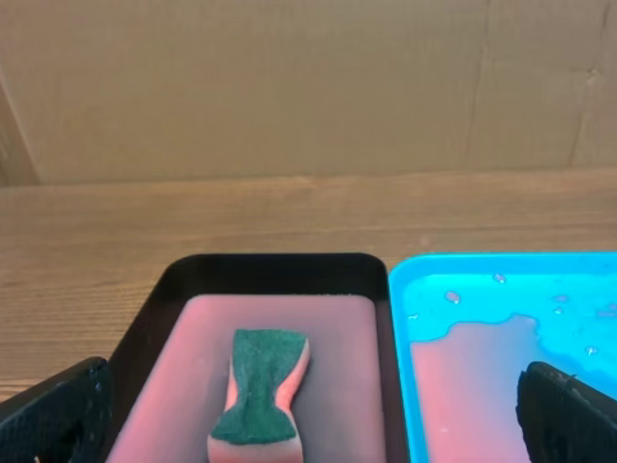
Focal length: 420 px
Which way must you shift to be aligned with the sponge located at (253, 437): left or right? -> Going by the photo, left.
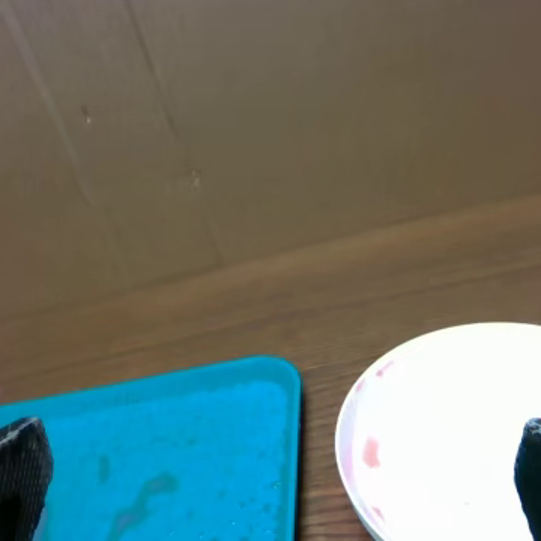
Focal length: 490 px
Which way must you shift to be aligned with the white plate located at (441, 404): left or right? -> Going by the photo, right.
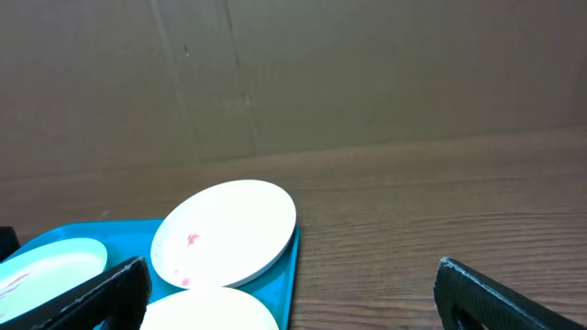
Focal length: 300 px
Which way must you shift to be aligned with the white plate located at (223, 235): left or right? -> Going by the photo, left.
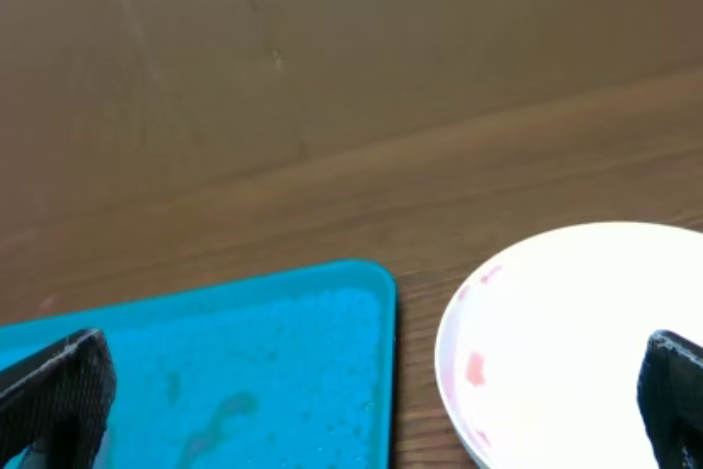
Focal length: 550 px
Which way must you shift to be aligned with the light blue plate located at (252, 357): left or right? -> Going by the photo, left.
